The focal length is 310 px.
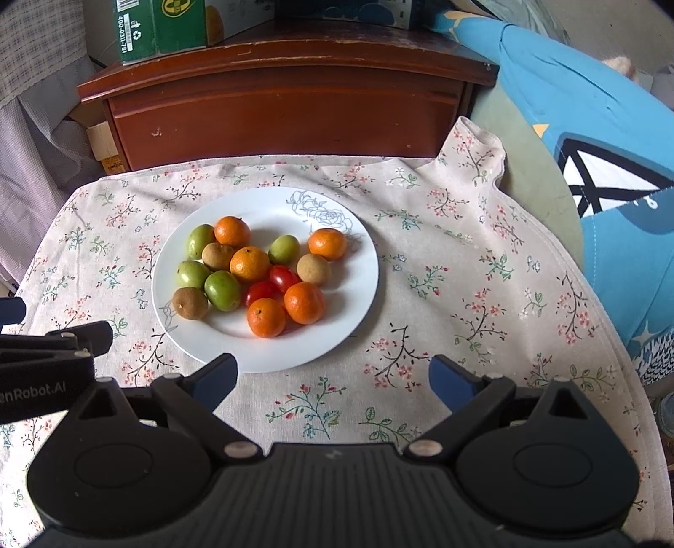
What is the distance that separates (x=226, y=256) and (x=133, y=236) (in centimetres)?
14.8

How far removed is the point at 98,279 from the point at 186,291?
143 mm

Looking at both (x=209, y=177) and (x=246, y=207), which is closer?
(x=246, y=207)

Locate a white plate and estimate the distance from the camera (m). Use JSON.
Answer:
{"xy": [349, 295], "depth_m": 0.258}

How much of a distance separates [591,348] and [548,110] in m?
0.20

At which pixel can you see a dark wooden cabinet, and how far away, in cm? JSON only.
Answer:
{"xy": [286, 113], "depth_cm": 31.8}

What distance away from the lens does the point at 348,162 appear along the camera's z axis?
373 millimetres

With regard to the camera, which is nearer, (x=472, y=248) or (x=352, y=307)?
(x=352, y=307)

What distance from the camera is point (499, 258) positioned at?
299 mm

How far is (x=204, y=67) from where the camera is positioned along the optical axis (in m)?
0.24

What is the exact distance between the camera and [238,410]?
0.21 meters

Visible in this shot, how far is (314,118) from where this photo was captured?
32.6 cm

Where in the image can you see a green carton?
(160, 30)

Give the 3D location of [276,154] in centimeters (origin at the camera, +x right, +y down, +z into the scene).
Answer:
(-7.0, -16.2, 36.4)

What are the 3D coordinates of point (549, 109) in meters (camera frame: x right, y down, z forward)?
(0.187, -0.151, 0.191)

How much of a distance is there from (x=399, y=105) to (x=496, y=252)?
0.651 ft

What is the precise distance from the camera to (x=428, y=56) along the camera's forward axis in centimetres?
25.1

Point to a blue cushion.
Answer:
(590, 139)

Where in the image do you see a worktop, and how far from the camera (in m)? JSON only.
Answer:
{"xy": [484, 269], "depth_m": 0.292}

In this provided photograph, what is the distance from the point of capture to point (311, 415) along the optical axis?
0.21 m

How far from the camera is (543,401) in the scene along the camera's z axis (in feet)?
0.22
